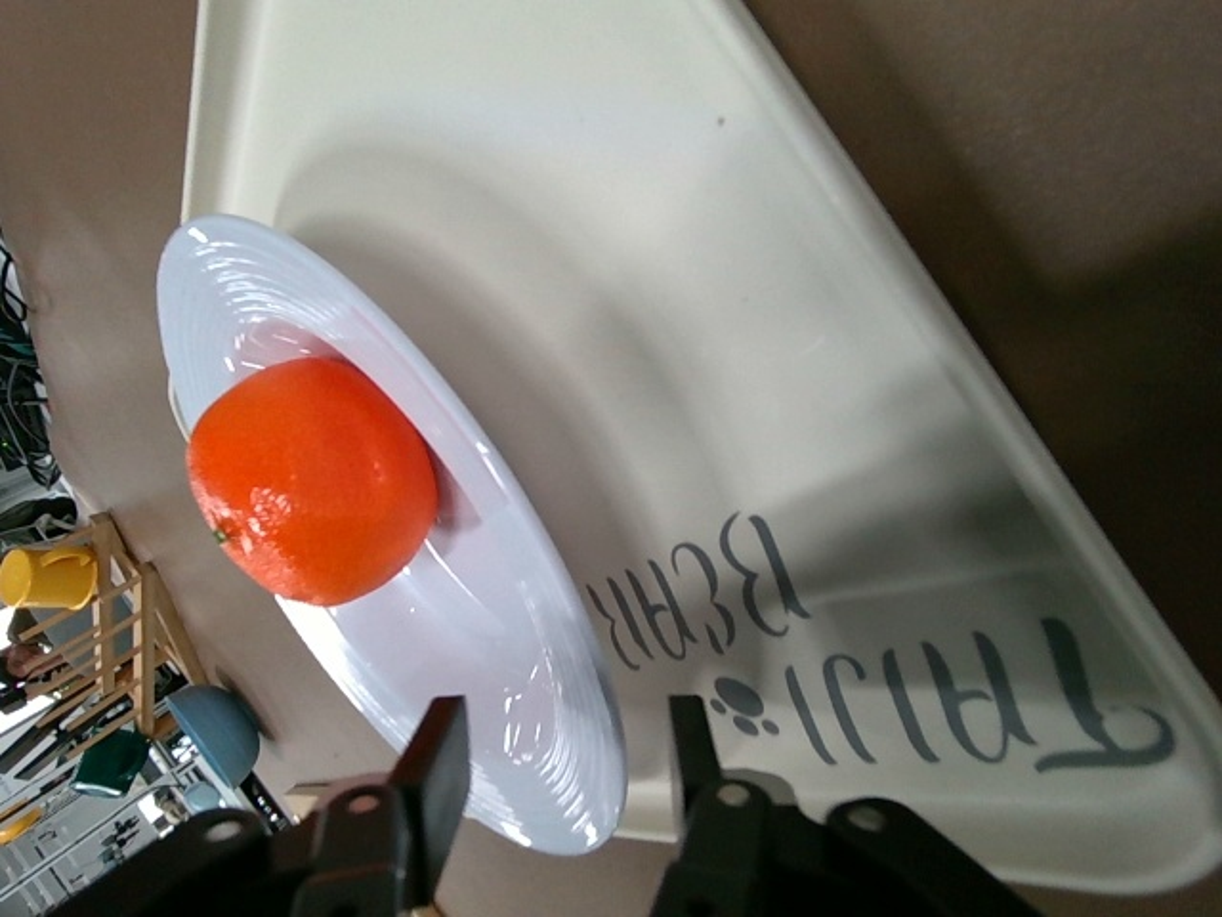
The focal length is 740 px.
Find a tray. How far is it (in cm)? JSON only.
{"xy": [816, 530], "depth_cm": 14.9}
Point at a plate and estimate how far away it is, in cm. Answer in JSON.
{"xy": [482, 619], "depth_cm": 26.9}
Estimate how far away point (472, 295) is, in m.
0.187
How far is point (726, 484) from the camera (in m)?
0.160
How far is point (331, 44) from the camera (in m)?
0.178
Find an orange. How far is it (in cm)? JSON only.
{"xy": [308, 467], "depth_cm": 20.1}
